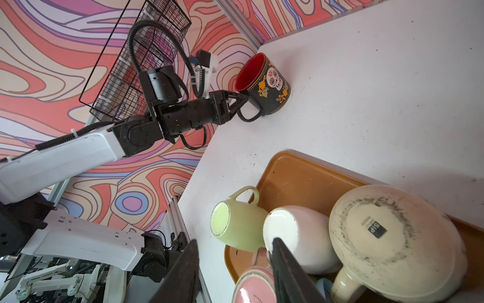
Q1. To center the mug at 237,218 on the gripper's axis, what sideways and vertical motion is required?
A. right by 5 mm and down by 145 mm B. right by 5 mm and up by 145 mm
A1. A

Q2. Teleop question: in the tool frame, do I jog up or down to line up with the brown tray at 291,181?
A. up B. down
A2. B

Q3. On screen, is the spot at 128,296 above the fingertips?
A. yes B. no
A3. B

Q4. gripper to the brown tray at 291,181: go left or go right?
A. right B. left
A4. A

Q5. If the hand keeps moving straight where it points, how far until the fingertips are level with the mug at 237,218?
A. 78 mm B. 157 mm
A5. B

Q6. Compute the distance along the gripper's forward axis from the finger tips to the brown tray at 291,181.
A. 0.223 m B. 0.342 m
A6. A

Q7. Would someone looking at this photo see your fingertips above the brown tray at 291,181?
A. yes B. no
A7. B

